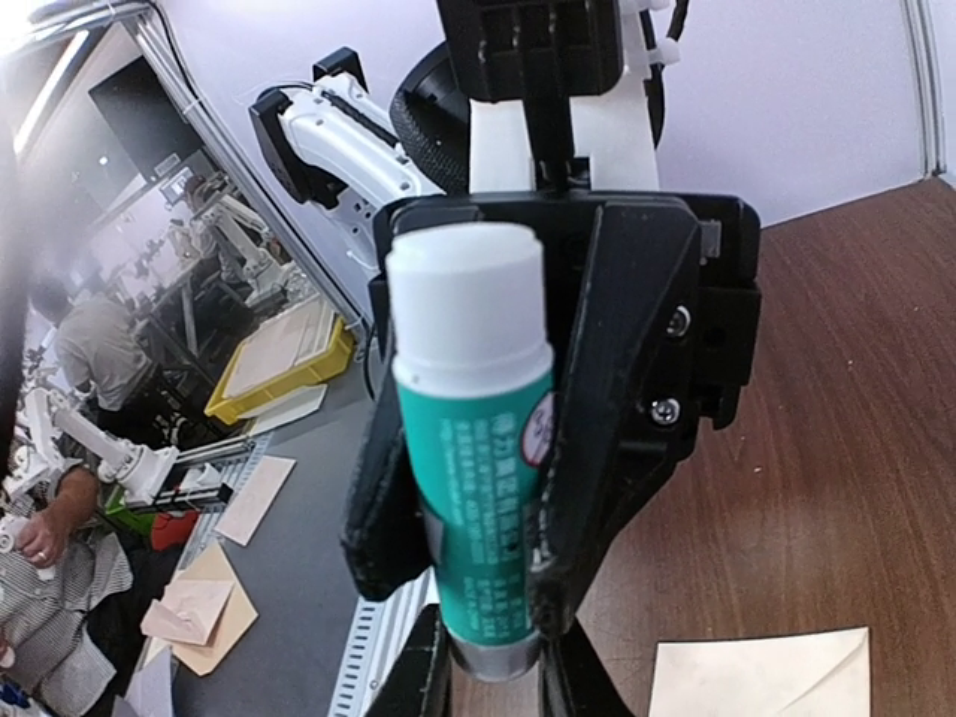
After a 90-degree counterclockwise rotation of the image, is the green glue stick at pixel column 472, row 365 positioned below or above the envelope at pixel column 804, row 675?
below

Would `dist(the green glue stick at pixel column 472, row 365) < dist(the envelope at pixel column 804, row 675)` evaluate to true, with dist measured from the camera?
yes

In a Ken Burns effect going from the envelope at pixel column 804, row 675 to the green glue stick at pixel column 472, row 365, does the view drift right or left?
left

